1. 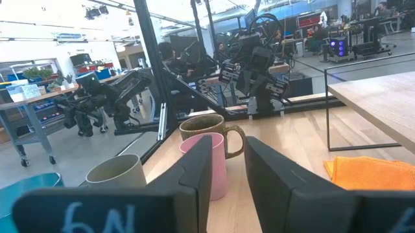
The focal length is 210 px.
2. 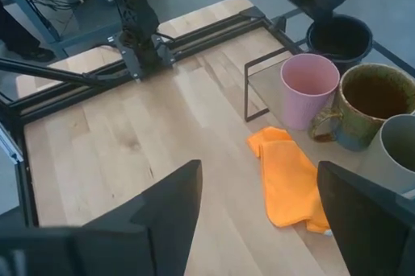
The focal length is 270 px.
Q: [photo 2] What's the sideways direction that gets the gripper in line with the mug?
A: right
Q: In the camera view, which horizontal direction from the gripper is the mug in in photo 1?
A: left
